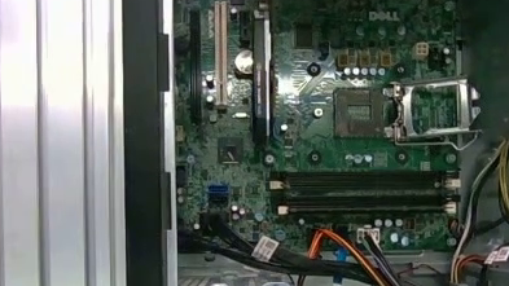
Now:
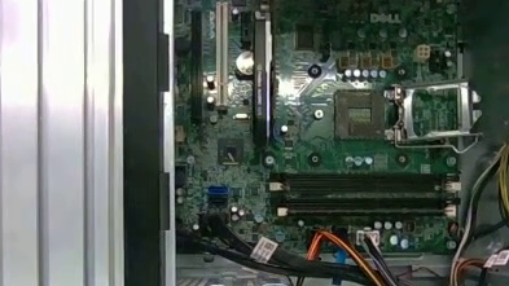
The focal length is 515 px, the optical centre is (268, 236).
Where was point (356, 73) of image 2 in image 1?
[355, 71]
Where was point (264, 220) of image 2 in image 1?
[265, 219]
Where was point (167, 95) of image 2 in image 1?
[168, 94]
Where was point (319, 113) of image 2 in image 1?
[318, 111]
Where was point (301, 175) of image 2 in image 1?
[301, 173]
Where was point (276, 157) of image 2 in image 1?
[276, 155]
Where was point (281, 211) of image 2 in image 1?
[282, 210]
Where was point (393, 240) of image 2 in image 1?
[393, 237]
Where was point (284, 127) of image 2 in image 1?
[283, 126]
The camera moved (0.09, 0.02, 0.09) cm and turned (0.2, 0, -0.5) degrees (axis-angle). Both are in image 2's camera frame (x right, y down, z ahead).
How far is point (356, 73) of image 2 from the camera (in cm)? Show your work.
In image 1: (355, 71)
Lens distortion: small
Without the rotation = (355, 71) rotated by (-0.2, 0, 0.5) degrees = (356, 74)
Disparity in y = 74 - 73 = 1 px, too small to triangulate
Depth ≈ 44.3 cm
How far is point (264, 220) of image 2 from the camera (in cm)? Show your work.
In image 1: (265, 219)
Lens distortion: small
Without the rotation = (265, 219) rotated by (-0.2, 0, 0.5) degrees = (265, 221)
Disparity in x = 265 - 264 = 1 px, too small to triangulate
Depth ≈ 43.9 cm
